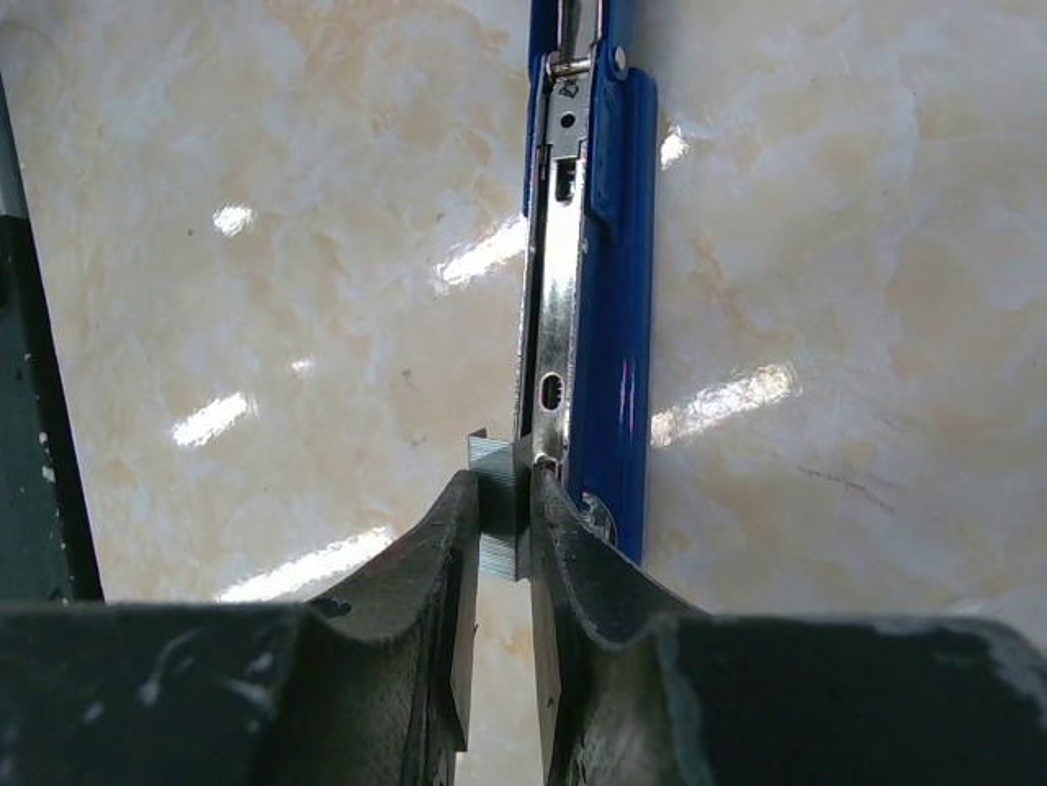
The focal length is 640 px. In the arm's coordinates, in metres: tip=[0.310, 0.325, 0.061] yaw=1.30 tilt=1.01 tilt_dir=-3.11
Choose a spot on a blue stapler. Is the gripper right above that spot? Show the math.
Blue stapler: at (583, 372)
Going straight down, the gripper lands at: (507, 485)
Offset right in the image ≈ 0.012 m
Offset up in the image ≈ 0.028 m
Image right, in the arm's axes = (cos(yaw), sin(yaw)) = (cos(1.30), sin(1.30)) = (0.267, 0.964)
Image up, in the arm's axes = (-sin(yaw), cos(yaw)) = (-0.964, 0.267)
Move = offset right · image right + offset up · image up = 0.012 · (0.267, 0.964) + 0.028 · (-0.964, 0.267) = (-0.024, 0.019) m
Target = tip + move = (0.310, 0.325) + (-0.024, 0.019) = (0.286, 0.344) m
Distance to move = √((-0.024)² + 0.019²) = 0.031 m
Lined up (within 0.02 m)? 0.031 ≥ 0.02, so no
